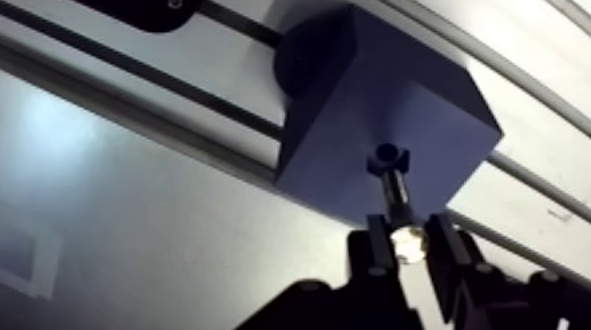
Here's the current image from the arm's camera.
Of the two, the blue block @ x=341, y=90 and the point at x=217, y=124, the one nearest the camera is the blue block @ x=341, y=90.
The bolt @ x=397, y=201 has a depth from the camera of 18.3cm.
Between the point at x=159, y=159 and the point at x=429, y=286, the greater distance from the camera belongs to the point at x=429, y=286.
